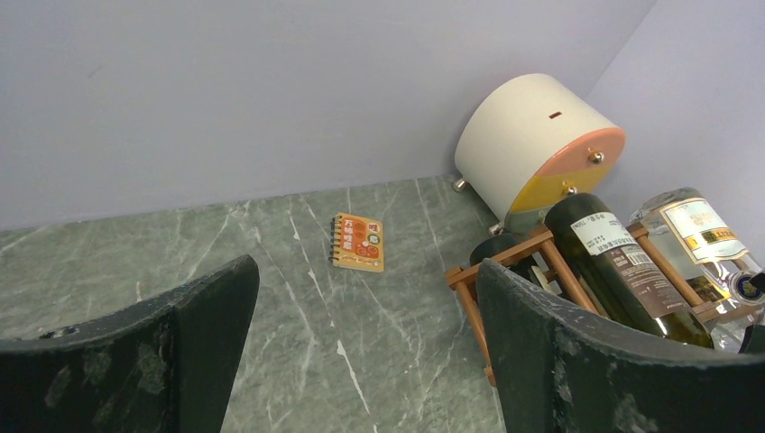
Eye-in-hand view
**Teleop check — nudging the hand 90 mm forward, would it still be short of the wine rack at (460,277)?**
Yes

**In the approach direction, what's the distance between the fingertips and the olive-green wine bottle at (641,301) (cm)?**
~9.3 cm

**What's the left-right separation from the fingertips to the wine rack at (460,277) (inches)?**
3.6 in to the right

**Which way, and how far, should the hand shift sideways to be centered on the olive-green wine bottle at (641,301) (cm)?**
25.4 cm to the right

